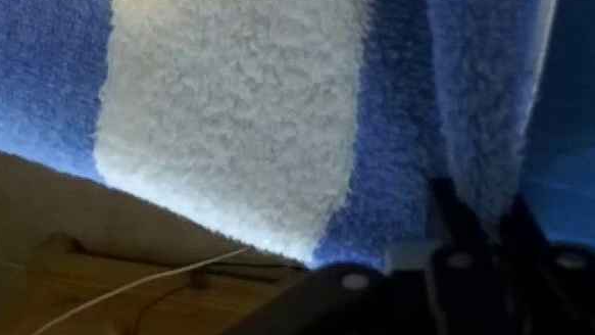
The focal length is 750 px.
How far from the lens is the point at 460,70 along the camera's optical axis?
0.152 metres

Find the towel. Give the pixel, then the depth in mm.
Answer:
(236, 19), 170 mm

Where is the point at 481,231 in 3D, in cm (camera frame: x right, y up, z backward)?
(3.5, -1.2, -14.0)

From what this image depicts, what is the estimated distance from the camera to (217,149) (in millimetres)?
178

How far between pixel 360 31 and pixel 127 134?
6.5 centimetres

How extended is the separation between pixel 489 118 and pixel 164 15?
3.13 inches

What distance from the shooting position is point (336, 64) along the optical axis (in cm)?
16.3

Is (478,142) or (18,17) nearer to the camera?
(478,142)

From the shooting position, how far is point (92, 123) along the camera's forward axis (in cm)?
19.0

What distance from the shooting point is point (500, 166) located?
0.502ft

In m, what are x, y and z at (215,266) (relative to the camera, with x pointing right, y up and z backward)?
(-0.158, -0.192, -1.488)

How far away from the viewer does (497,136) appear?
5.99 inches

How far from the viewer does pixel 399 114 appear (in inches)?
6.35

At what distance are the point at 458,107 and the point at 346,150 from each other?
28mm

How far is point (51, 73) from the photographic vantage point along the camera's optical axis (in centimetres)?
19.2

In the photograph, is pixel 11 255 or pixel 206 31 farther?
pixel 11 255

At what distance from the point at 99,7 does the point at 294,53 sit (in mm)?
53
